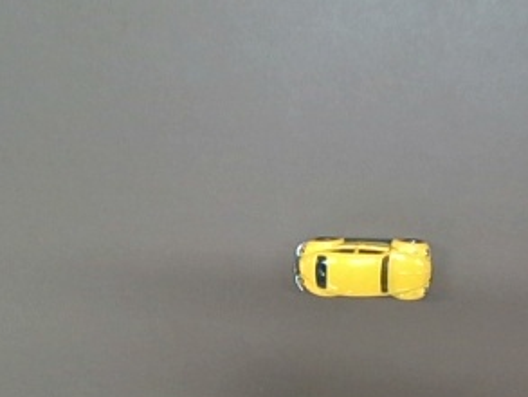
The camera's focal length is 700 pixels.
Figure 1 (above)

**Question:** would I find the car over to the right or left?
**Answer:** right

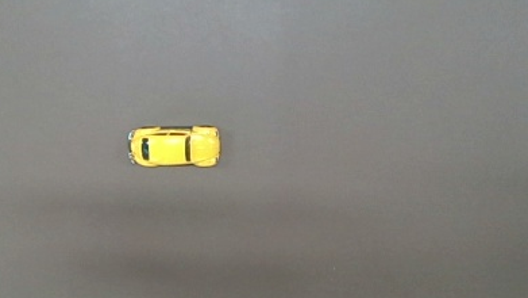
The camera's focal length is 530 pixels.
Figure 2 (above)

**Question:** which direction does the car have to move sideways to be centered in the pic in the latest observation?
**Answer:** right

